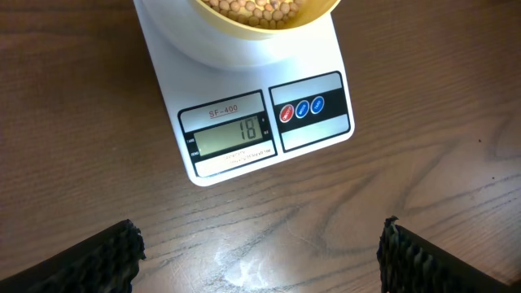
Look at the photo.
1. Please say if the display is on the left or right of the tool. Return JSON.
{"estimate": "left"}
2. How far is the scale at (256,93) in front of your fingers, counting only the direction they point? Measure in mm. Return JSON.
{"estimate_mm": 136}
3. Tell me whether the bowl at (238,28) is above or below the gripper axis in the wrist view, and how far. Measure in mm. Return JSON. Positive means down.
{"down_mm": -66}
4. To point directly at the scale, which way does the arm need to shift in the wrist camera view, upward or downward? Return JSON.
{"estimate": "up"}
5. How far left/right must the TCP travel to sit in line with the bowl at (238,28)? Measure in mm. Return JSON. Positive means right.
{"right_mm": -13}
6. Estimate how far from the lens the bowl at (238,28) is. Measure in mm. Return JSON.
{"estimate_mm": 148}
7. What's the forward offset of the display from the fingertips along the tool axis? Measure in mm. Return JSON.
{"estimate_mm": 122}
